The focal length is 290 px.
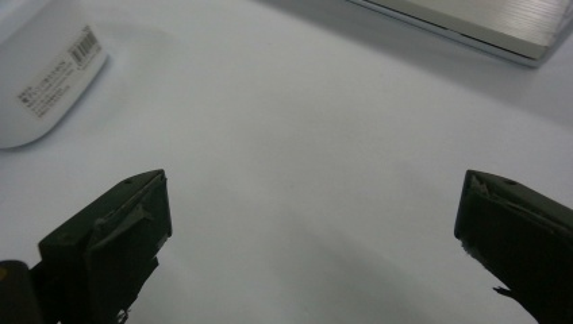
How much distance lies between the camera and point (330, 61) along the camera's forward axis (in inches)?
8.26

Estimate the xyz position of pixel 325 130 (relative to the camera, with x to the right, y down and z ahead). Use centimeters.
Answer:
(2.3, -1.9, 17.7)

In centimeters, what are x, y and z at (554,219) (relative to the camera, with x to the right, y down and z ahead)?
(5.8, 1.2, 6.3)

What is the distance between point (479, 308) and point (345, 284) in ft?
0.18

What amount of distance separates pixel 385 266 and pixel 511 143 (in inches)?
4.21

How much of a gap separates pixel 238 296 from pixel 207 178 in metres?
0.06

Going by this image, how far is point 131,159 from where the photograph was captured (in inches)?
6.71

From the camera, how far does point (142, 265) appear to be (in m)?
0.07

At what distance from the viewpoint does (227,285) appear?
0.434 feet

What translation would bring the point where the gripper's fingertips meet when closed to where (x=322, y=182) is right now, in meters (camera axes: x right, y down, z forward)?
(0.011, 0.005, 0.046)

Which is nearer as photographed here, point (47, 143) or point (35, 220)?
point (35, 220)

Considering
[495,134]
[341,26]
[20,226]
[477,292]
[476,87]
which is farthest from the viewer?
[341,26]

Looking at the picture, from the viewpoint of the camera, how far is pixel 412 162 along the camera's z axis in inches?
6.41

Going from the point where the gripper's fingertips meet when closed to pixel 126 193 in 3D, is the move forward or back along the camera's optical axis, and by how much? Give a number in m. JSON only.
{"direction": "back", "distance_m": 0.039}

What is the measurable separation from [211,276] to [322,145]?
0.09 metres

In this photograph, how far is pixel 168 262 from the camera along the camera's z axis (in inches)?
5.44

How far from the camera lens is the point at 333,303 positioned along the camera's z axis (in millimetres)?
127

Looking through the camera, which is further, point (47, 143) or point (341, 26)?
point (341, 26)

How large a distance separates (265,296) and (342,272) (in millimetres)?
36

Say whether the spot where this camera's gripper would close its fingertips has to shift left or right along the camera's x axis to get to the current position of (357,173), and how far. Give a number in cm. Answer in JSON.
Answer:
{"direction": "right", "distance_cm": 3.0}

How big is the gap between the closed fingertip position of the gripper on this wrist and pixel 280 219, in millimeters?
43

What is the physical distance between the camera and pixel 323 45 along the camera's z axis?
0.722ft

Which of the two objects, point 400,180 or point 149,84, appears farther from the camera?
point 149,84

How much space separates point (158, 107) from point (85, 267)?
15.5 centimetres

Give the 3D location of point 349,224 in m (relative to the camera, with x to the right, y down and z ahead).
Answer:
(0.031, 0.031, 0.145)

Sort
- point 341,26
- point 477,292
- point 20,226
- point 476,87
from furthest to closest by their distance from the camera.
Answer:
point 341,26 > point 476,87 > point 20,226 > point 477,292

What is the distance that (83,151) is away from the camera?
175 mm
